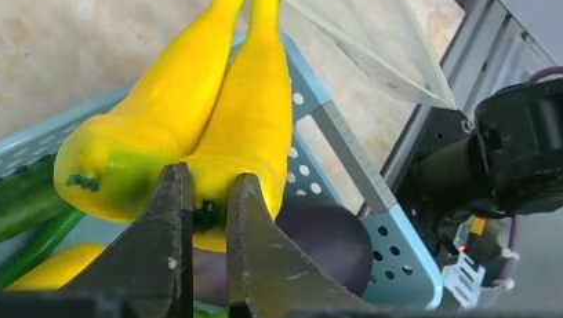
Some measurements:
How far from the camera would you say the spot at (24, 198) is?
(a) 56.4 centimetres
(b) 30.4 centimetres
b

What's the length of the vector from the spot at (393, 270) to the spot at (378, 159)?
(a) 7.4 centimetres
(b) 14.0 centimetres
b

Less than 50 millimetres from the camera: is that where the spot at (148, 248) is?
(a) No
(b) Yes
a

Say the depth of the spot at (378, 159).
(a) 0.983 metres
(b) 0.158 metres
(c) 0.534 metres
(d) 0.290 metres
c

